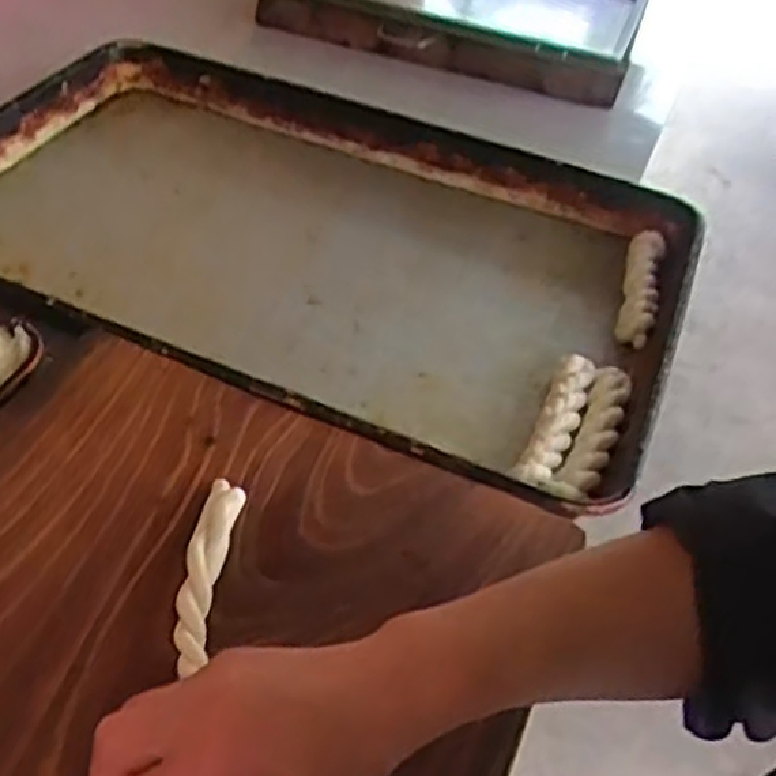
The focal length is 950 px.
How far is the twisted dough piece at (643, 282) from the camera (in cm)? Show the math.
Edge pixels: (651, 230), (631, 347)
Physical size ≈ 9.6 cm
Apparent size = √((651 − 631)² + (347 − 230)²) = 119 px
Depth = focal length × physical size / apparent size = 950 × 9.6 / 119 = 76.6 cm
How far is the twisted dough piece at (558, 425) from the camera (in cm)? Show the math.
Edge pixels: (584, 357), (529, 482)
Physical size ≈ 9.3 cm
Apparent size = √((584 − 529)² + (482 − 357)²) = 137 px
Depth = focal length × physical size / apparent size = 950 × 9.3 / 137 = 64.5 cm
